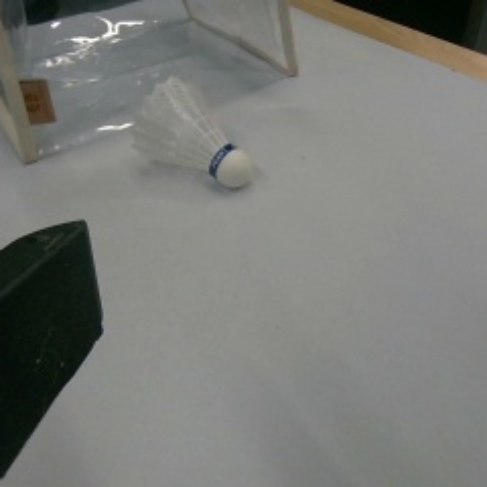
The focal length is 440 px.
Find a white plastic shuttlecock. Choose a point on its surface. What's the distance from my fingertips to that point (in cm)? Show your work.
Where the fingertips would meet: pixel (318, 268), depth ≈ 11.2 cm
White plastic shuttlecock: pixel (181, 136), depth ≈ 29.2 cm
Forward = object depth − fingertip depth = 29.2 − 11.2 = 18.0 cm
Right of the fingertips ≈ -7.6 cm
Down from the fingertips ≈ -7.7 cm
Distance = √(forward² + right² + down²) = √(18.0² + (-7.6)² + (-7.7)²) = 21.0 cm
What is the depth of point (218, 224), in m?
0.277
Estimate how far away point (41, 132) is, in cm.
35.7
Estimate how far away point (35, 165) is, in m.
0.327
